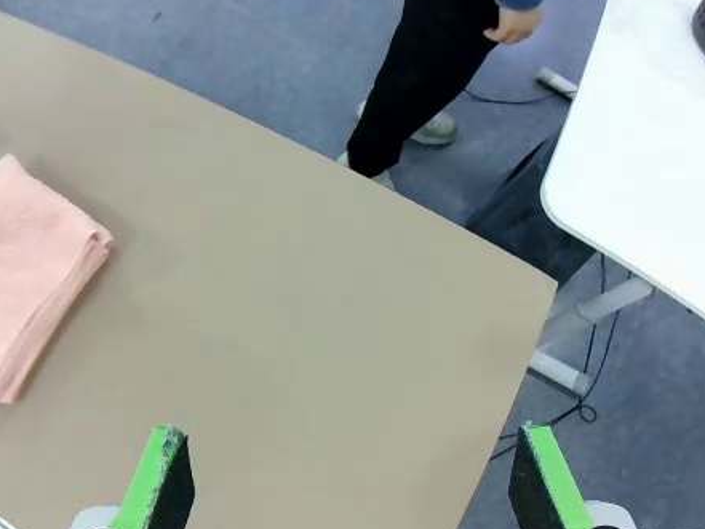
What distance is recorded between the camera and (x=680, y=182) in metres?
0.84

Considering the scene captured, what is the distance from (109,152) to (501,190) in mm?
1096

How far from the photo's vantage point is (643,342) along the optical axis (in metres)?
1.73

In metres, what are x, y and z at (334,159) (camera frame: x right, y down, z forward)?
(-0.053, -0.325, 1.760)

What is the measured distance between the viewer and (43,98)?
72.7 centimetres

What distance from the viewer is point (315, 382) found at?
2.151ft

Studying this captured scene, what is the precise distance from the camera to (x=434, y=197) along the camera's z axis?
5.929ft

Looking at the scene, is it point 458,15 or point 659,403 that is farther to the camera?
point 659,403

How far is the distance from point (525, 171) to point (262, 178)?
90.4 centimetres

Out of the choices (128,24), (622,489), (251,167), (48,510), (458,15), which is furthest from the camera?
(128,24)

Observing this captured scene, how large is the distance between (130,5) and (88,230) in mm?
1628

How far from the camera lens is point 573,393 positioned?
64.94 inches

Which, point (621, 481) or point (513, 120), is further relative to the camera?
point (513, 120)

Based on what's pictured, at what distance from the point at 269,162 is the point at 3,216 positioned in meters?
0.34

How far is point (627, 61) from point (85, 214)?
0.91 metres

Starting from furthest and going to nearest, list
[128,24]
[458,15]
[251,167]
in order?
[128,24], [458,15], [251,167]

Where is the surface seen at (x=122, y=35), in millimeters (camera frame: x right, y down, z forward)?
(-801, -815, 1820)

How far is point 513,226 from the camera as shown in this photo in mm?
1480

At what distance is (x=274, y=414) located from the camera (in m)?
0.64

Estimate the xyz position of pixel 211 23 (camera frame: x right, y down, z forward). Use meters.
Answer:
(-0.486, -0.853, 1.874)

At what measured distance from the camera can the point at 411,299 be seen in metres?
0.70

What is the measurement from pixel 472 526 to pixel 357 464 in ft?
3.53

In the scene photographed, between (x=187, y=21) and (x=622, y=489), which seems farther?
(x=187, y=21)
